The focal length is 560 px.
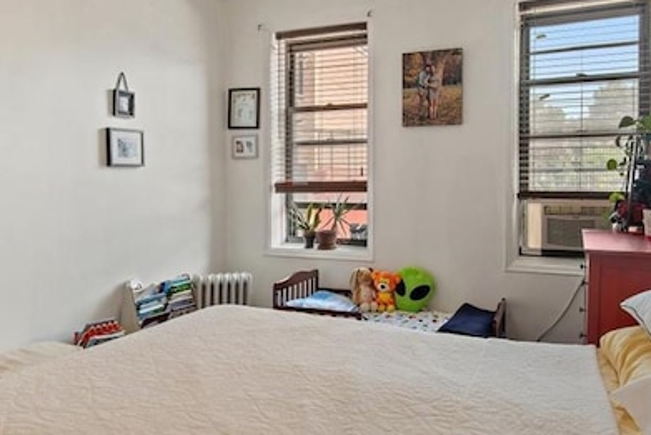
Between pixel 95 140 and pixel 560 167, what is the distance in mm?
2881

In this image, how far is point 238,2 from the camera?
14.0 feet

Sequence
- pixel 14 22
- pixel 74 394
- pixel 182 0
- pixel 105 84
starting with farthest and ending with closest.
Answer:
pixel 182 0 > pixel 105 84 > pixel 14 22 > pixel 74 394

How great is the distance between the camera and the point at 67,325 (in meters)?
3.09

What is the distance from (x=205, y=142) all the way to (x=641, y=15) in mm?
2977

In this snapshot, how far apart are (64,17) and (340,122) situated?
201cm

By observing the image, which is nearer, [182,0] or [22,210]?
[22,210]

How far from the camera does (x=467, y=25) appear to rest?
11.9ft

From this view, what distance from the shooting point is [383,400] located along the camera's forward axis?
4.71 ft

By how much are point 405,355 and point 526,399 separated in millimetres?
438

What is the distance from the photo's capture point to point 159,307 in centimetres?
361

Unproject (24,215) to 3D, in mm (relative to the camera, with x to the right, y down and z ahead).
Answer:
(-1575, -10, 2817)

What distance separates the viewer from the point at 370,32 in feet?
12.7

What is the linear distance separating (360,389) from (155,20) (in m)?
3.05

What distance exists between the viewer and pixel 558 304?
138 inches

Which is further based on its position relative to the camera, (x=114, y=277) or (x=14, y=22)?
(x=114, y=277)

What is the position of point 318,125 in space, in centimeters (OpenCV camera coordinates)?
(-6, -71, 424)

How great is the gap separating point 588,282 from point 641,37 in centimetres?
194

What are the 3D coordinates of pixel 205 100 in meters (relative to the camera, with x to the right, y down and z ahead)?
(-0.92, -0.89, 4.15)

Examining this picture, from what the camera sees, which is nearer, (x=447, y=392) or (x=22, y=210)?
(x=447, y=392)

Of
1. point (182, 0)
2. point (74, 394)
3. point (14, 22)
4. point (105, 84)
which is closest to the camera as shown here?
point (74, 394)

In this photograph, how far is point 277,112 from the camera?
14.0ft

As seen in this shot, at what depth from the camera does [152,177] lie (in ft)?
12.0
